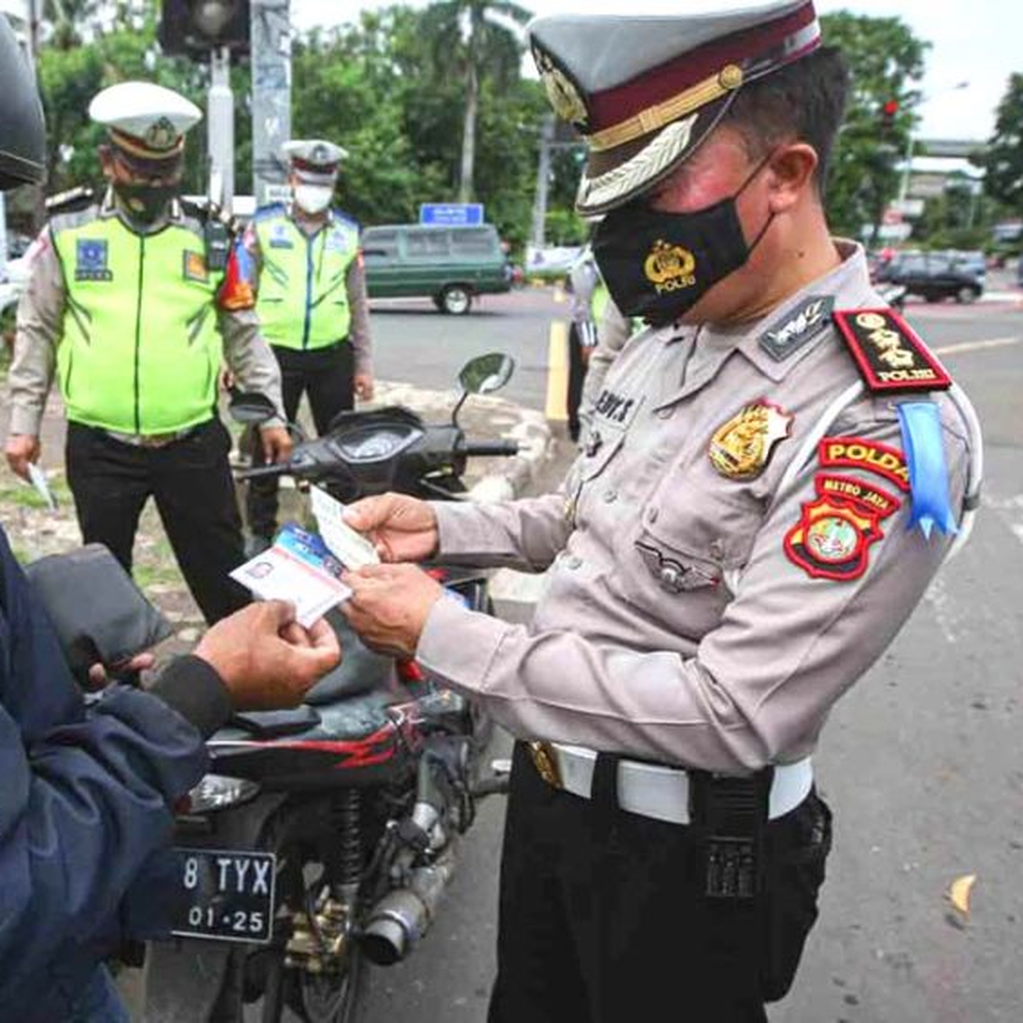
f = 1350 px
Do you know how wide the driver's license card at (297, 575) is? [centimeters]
9
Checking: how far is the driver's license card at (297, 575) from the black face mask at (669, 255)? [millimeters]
479
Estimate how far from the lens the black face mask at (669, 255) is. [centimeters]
130
